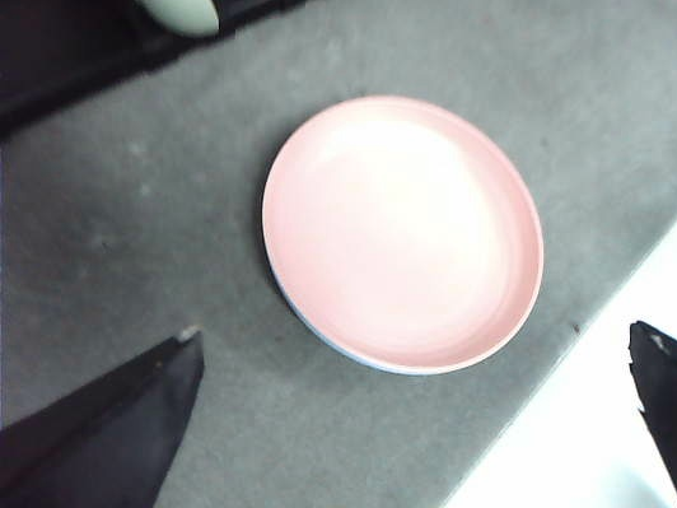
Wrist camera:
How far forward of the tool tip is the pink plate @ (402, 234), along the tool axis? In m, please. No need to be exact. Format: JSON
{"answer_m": 0.28}
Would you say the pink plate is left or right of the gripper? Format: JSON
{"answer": "left"}
